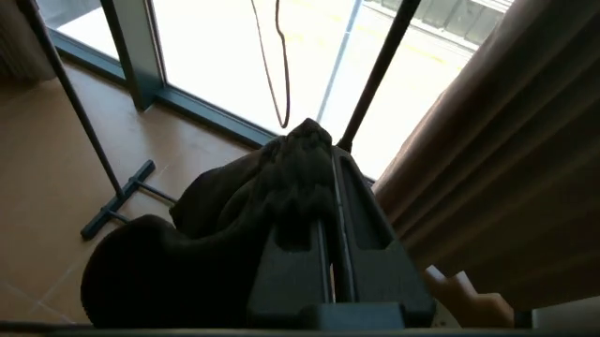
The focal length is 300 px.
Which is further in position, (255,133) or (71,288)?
(255,133)

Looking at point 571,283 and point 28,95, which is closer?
point 571,283

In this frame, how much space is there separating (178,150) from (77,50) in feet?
2.956

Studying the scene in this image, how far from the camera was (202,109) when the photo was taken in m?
1.656

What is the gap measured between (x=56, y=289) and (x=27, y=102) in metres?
1.017

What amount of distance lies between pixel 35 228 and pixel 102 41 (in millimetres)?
1098

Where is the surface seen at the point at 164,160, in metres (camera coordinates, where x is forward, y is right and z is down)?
(1.495, -0.653, -0.043)

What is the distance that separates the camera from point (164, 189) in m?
1.409

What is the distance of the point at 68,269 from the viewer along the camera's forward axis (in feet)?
3.764

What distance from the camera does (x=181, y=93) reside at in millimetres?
1692

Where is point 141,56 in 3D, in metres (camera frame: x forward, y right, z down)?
(1.428, -0.737, -0.532)

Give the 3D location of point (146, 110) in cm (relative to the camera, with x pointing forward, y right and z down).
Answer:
(164.4, -81.6, -31.7)

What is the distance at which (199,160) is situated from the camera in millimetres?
1533

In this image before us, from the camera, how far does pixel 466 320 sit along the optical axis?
1.334m

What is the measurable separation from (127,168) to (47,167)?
331 millimetres

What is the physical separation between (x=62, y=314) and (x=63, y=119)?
95.6 cm

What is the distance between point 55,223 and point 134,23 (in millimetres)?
898

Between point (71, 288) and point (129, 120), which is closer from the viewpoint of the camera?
point (71, 288)

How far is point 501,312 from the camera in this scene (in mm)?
1399

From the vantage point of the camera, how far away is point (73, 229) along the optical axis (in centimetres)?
123.1

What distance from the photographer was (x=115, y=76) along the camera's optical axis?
1.678 metres
